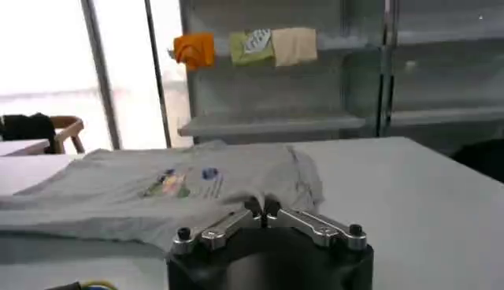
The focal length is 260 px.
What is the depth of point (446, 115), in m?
1.23
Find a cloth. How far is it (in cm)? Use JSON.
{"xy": [294, 40], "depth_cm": 114.5}
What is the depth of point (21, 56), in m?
1.87
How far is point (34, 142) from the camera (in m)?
0.93
